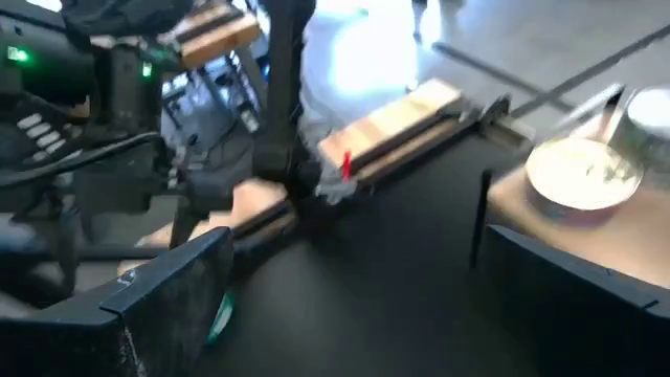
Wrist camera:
How much distance separates the camera from point [143, 31] in m? Format: JSON
=> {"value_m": 0.27}
Checking: how far is point [147, 191] from point [143, 31] in m? Format: JSON
=> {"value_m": 0.13}
I want to know how far point [446, 23] is from the camera. (in m) Format: JSON
=> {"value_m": 2.67}
What's the range from the camera to point [147, 191] in m? Format: JSON
=> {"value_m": 0.27}
What's the length of the vector from point [446, 23] to point [475, 62] in m? Format: JSON
=> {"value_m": 0.64}
How far apart, point to point, are point [333, 119] and point [469, 53] in m? Format: JSON
=> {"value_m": 1.07}
Find the distance between point [603, 87] and the camera. (in m) Format: JSON
=> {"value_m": 1.82}
What depth would a depth sensor at the camera report for point [469, 53] in m? Format: JSON
=> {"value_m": 2.32}
